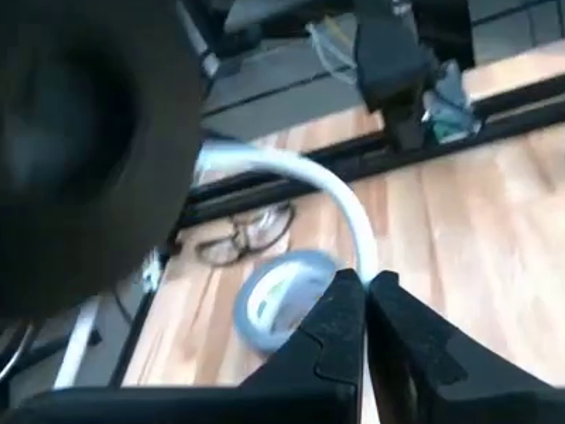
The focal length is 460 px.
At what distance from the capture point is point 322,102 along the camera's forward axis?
95.88 inches

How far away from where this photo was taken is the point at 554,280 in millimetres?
377

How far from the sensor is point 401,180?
0.56 metres

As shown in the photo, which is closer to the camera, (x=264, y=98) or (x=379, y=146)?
(x=379, y=146)

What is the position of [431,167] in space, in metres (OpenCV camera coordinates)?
(0.186, -0.055, 0.554)

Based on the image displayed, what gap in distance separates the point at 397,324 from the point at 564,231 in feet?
1.35

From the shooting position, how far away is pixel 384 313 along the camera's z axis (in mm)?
80

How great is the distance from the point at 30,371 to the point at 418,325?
2.06 m

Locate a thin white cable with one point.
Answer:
(345, 202)

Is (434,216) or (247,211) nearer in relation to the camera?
(434,216)

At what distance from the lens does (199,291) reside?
575 mm

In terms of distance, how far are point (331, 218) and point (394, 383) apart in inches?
19.45

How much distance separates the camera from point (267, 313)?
405mm

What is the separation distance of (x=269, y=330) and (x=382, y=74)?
11.22 inches

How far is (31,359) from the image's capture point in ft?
5.76

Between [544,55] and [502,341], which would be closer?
[502,341]

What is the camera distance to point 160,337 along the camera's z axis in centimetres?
54.7

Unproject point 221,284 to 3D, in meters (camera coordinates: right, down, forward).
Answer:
(-0.073, 0.089, 0.568)
